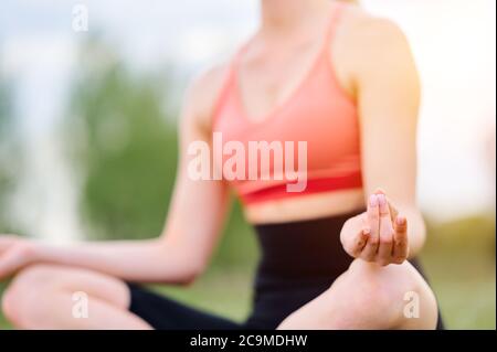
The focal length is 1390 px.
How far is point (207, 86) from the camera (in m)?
2.48
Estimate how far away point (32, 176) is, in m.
2.98
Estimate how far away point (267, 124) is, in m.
2.30
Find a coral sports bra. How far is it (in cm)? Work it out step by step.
Location: (292, 136)
Edge pixels: (223, 176), (351, 100)
Size in pixels = √((351 - 223)² + (176 - 100)²) = 149 px
Real size ≈ 24.4 cm
Depth = focal length · real size / size in pixels = 1390 · 24.4 / 149 = 227.6 cm
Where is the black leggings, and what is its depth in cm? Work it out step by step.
Location: (275, 278)
Edge pixels: (149, 322), (414, 260)
Size in pixels = √((414 - 149)² + (322 - 260)²) = 272 px
Real size ≈ 45.3 cm
Depth = focal length · real size / size in pixels = 1390 · 45.3 / 272 = 231.5 cm
